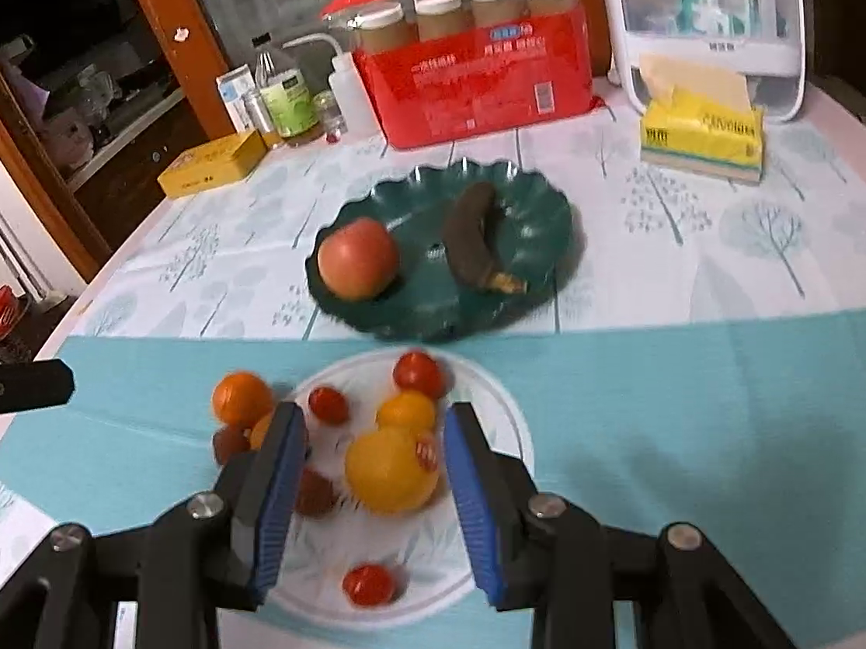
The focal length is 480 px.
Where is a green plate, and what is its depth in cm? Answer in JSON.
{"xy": [425, 305], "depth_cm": 37.8}
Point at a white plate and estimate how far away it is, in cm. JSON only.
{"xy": [420, 543], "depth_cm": 24.3}
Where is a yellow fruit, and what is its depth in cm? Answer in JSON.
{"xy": [391, 466], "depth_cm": 23.9}
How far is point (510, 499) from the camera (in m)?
0.08
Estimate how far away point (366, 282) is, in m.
0.38
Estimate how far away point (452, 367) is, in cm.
33.2
